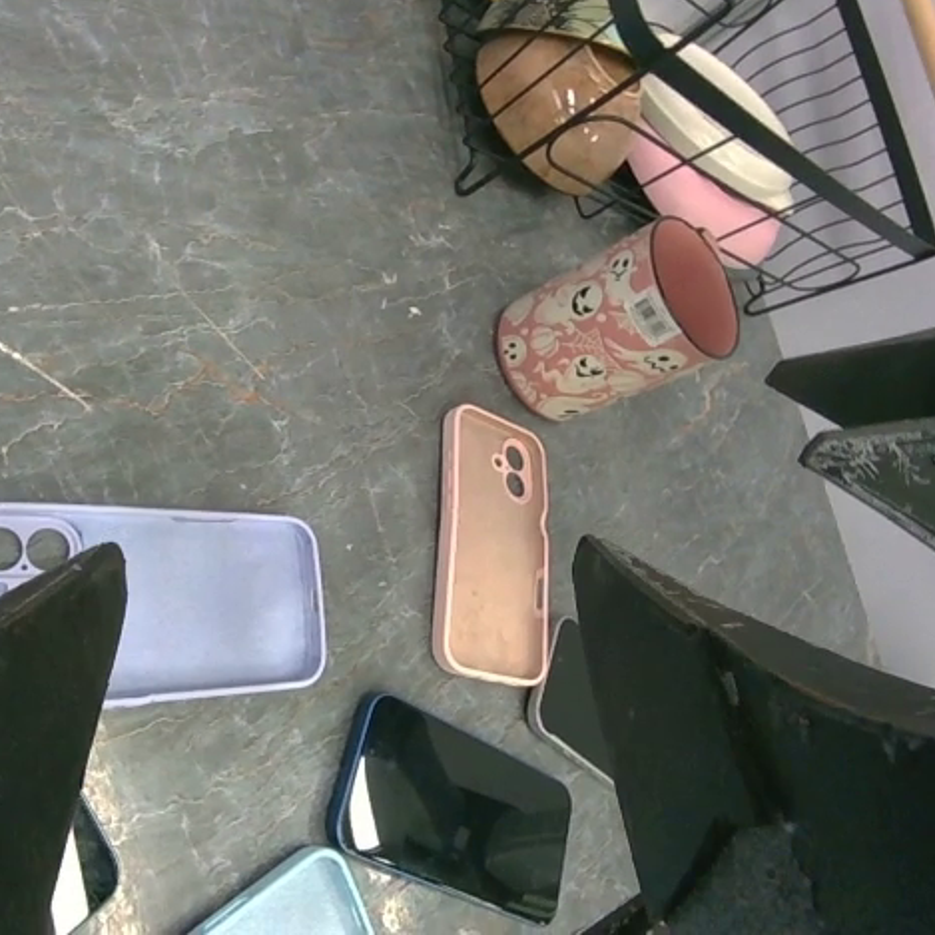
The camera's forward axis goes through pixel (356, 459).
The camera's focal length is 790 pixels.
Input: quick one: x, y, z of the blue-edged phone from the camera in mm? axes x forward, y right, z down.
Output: (362, 37, 161)
